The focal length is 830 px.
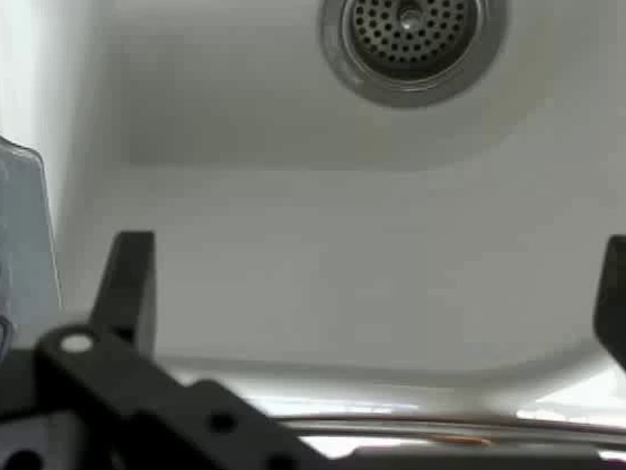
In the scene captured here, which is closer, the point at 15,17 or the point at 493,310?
the point at 15,17

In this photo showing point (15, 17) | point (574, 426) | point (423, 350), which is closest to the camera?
point (15, 17)

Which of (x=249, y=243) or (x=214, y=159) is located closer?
(x=249, y=243)

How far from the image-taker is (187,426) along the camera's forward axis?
0.091m

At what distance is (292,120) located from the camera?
0.594m

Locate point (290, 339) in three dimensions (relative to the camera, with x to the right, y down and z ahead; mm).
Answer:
(-14, 58, 468)

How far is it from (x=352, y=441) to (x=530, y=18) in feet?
0.987

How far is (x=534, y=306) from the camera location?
484mm

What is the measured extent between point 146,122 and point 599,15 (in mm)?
311

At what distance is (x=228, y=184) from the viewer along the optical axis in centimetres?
59.8

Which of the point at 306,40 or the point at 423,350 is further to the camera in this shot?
the point at 306,40

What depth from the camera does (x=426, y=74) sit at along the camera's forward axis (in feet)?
1.894

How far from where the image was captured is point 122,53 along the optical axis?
56.5 cm

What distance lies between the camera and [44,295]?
37.8 centimetres

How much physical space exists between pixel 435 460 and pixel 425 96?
504 mm

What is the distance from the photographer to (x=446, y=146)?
1.958 feet

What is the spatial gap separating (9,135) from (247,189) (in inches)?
10.34

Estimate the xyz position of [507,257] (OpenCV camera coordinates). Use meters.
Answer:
(0.116, 0.013, 0.525)

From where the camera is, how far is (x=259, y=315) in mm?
484

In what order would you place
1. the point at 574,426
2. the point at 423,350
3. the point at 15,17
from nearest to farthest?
1. the point at 15,17
2. the point at 574,426
3. the point at 423,350

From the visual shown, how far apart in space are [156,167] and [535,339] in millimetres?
295

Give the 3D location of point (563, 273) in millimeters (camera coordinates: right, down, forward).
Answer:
(140, 21, 492)
